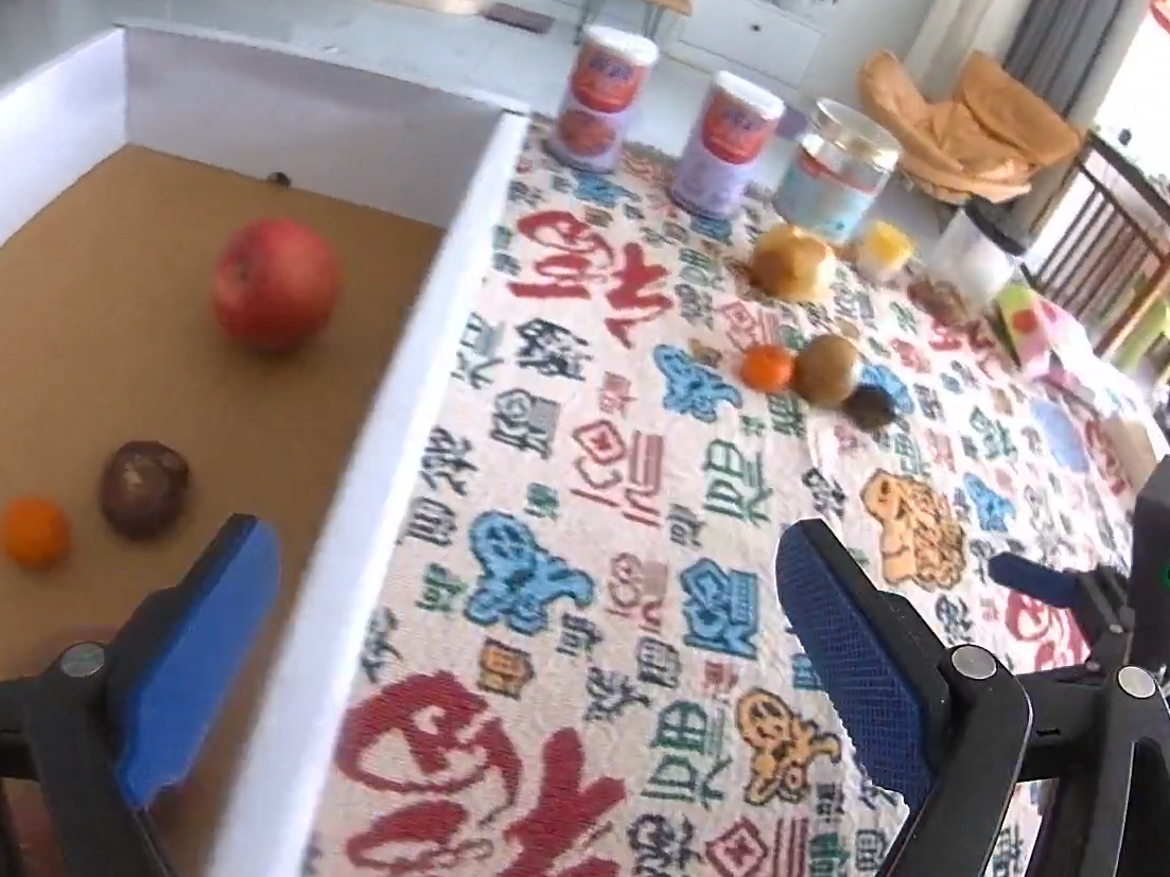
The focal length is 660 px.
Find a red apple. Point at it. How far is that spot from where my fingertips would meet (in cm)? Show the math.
Where the fingertips would meet: pixel (523, 512), depth ≈ 13.1 cm
Red apple: pixel (276, 274), depth ≈ 29.0 cm
Ahead = object depth - fingertip depth = 29.0 - 13.1 = 15.9 cm
Right of the fingertips ≈ -11.5 cm
Down from the fingertips ≈ -6.6 cm
Total distance = √(ahead² + right² + down²) = √(15.9² + (-11.5)² + (-6.6)²) = 20.7 cm
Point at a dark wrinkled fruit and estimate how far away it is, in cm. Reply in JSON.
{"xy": [146, 479], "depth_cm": 22.9}
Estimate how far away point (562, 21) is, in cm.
260.1
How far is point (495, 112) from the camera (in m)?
0.378
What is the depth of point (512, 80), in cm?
202.5
